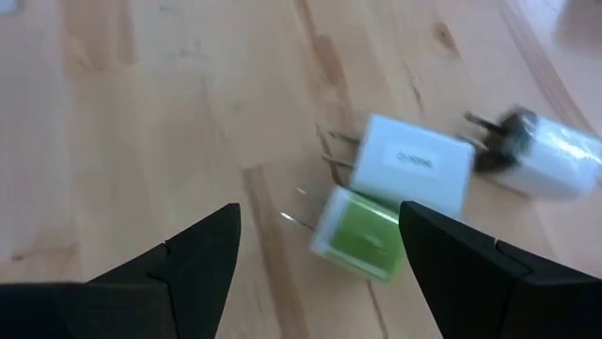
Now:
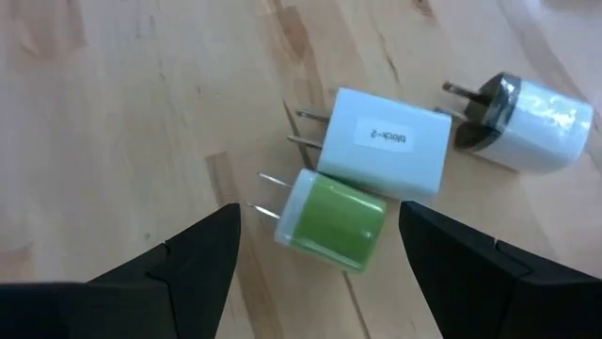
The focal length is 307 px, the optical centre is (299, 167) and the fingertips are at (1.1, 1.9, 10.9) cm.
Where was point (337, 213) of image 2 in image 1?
[368, 228]
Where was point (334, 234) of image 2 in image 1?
[365, 246]
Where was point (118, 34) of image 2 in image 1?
[165, 52]
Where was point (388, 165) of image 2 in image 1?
[414, 186]
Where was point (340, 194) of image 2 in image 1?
[371, 211]
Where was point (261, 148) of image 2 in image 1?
[293, 163]
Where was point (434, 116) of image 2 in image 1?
[457, 144]
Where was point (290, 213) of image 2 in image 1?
[324, 226]
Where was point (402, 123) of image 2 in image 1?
[427, 149]
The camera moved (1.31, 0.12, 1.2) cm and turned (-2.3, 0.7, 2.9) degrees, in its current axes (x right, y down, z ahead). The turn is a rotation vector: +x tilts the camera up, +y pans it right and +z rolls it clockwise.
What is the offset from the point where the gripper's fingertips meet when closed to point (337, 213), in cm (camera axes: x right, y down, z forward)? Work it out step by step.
Same point in image 1: (368, 228)
Lens distortion: small
Corrected for the turn = (368, 228) rotated by (2.3, -0.7, -2.9) degrees = (366, 212)
Parallax in x = 366 - 337 = 29 px
Pixels from centre = 366 - 299 = 67 px
Depth = (focal length * move right - pixels from centre * move ahead) / parallax = (307 * 1.31 - 67 * 1.2) / 29 = (402.17 - 80.4) / 29 = 321.77 / 29 = 11.1 cm
Right of the camera = (x - centre x) * depth / focal length = (337 - 299) * 11.1 / 307 = 1.4 cm
Down from the camera = (y - centre y) * depth / focal length = (213 - 167) * 11.1 / 307 = 1.7 cm
From the fingertips = (right, down, depth) - fingertips = (1.4, 1.7, 11.1) - (1.1, 1.9, 10.9) = (0.3, -0.2, 0.2) cm
Between the fingers? yes
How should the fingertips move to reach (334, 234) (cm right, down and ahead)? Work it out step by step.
Same point in image 1: (365, 246)
Lens distortion: small
Corrected for the turn = (365, 246) rotated by (2.3, -0.7, -2.9) degrees = (364, 230)
Parallax in x = 364 - 334 = 30 px
Pixels from centre = 364 - 299 = 65 px
Depth = (focal length * move right - pixels from centre * move ahead) / parallax = (307 * 1.31 - 65 * 1.2) / 30 = (402.17 - 78) / 30 = 324.17 / 30 = 10.8 cm
Right of the camera = (x - centre x) * depth / focal length = (334 - 299) * 10.8 / 307 = 1.2 cm
Down from the camera = (y - centre y) * depth / focal length = (234 - 167) * 10.8 / 307 = 2.4 cm
From the fingertips = (right, down, depth) - fingertips = (1.2, 2.4, 10.8) - (1.1, 1.9, 10.9) = (0.1, 0.5, -0.1) cm
Between the fingers? yes
